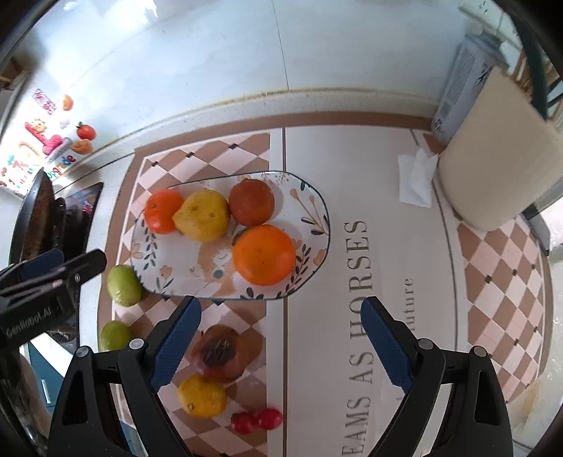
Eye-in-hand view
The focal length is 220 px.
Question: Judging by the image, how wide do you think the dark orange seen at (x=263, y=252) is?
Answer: 0.061 metres, roughly.

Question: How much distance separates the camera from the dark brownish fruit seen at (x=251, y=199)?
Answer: 0.232 metres.

